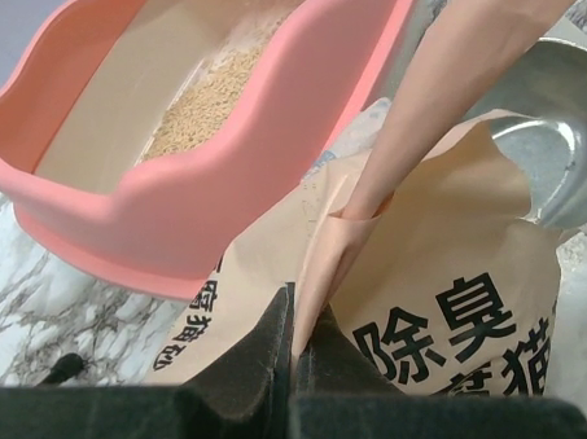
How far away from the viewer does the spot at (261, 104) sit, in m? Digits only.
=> 0.28
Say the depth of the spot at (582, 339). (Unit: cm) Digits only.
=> 29
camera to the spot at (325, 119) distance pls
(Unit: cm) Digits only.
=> 31
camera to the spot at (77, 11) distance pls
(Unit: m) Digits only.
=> 0.43
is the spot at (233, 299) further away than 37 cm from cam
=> nope
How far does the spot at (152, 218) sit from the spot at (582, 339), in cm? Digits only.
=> 26
